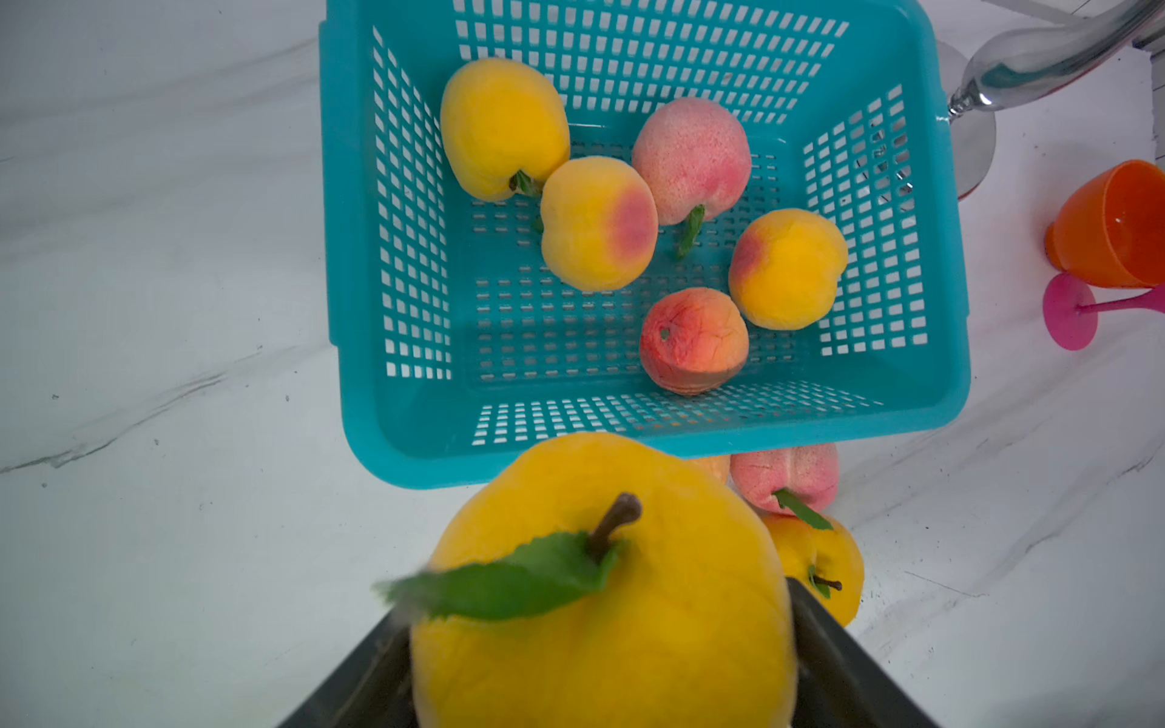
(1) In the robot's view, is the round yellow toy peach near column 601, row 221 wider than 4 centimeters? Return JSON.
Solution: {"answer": true}
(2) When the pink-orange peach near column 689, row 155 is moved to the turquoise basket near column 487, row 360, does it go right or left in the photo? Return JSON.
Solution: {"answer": "left"}
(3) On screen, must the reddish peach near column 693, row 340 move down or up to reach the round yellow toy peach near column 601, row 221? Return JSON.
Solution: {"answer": "up"}
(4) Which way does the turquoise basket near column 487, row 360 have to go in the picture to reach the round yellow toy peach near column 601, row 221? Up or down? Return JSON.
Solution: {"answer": "up"}
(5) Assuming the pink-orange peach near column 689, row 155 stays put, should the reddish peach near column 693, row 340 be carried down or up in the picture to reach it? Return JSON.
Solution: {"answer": "up"}
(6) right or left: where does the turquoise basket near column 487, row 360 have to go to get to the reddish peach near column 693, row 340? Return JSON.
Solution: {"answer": "right"}
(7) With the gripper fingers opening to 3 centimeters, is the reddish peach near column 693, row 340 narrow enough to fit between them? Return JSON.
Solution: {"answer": false}
